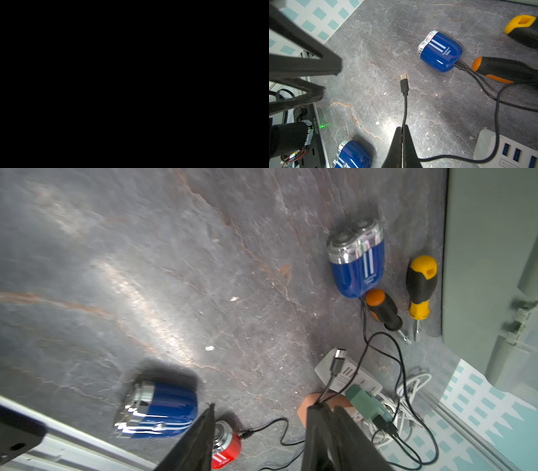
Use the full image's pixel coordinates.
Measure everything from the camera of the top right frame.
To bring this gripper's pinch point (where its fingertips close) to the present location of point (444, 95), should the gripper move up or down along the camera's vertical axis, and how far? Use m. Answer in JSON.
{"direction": "up", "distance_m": 0.027}

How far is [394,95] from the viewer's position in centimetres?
20.1

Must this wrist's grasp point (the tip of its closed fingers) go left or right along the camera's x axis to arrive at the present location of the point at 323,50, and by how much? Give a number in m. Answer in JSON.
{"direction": "left", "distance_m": 0.060}

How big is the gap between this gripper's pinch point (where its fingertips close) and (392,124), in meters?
0.099

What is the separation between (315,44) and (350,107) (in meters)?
0.198

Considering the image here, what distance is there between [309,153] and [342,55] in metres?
0.255

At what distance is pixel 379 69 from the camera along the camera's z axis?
232 millimetres

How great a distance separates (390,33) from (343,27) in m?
0.203

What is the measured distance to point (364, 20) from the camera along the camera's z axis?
29.7 centimetres

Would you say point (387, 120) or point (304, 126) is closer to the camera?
point (387, 120)

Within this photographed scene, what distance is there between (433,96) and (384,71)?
12.3cm

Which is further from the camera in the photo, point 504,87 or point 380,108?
point 380,108

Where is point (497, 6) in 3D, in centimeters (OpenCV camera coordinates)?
(17.9, -12.9, 17.4)

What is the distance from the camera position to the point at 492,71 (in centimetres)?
13.2

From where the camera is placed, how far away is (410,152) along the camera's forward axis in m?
0.063

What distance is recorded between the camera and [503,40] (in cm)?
15.8

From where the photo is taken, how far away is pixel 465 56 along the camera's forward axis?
0.172 metres

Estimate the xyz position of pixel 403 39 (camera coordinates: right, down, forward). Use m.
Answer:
(0.005, -0.096, 0.229)

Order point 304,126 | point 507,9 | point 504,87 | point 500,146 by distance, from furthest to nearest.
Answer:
point 304,126 > point 507,9 > point 504,87 > point 500,146

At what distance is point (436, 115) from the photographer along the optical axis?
6.54 inches

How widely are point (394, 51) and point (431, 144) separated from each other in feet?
0.640

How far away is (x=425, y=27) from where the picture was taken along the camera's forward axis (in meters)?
0.216

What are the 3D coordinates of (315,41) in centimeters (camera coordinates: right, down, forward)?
(-6.2, -2.6, 6.8)

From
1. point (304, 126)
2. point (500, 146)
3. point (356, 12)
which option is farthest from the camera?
point (356, 12)

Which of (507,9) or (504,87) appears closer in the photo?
(504,87)

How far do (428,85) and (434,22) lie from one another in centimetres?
13.6

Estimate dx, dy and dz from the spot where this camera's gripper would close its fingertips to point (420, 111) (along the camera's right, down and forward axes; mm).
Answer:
(36, 2, 81)
